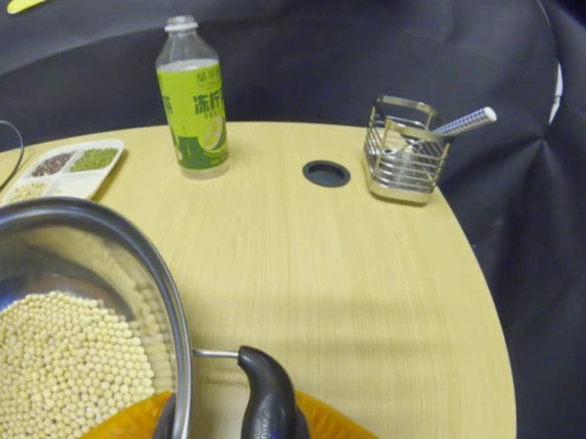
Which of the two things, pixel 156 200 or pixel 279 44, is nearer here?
pixel 156 200

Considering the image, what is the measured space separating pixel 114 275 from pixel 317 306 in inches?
5.98

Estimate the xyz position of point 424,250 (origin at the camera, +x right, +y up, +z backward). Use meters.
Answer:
(0.131, -0.028, -0.294)

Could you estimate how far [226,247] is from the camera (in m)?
0.277

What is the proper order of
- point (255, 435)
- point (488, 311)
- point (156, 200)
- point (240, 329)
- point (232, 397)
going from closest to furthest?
point (255, 435) → point (232, 397) → point (240, 329) → point (488, 311) → point (156, 200)

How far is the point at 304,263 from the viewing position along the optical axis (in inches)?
10.56

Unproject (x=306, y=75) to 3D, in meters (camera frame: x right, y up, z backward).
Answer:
(0.039, 0.300, -0.526)

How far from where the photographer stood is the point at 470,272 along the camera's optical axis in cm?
27.7

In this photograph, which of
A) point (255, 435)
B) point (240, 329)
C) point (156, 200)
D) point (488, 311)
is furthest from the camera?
point (156, 200)

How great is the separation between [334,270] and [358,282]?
0.023 meters

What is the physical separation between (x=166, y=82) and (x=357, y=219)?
24.3 cm

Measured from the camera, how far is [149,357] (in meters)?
0.157

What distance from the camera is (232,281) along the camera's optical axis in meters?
0.248

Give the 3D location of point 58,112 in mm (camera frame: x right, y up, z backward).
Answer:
(-451, 280, -487)

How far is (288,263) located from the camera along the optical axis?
26.7 cm

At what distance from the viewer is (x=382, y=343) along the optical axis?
0.705 ft

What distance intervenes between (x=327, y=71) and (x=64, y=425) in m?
0.638

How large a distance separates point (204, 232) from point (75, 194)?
17.3cm

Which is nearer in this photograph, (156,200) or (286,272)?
(286,272)

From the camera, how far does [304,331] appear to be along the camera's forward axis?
8.59 inches

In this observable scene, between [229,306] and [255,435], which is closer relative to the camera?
[255,435]

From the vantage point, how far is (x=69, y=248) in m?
0.176

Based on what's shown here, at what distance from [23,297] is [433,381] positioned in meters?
0.334
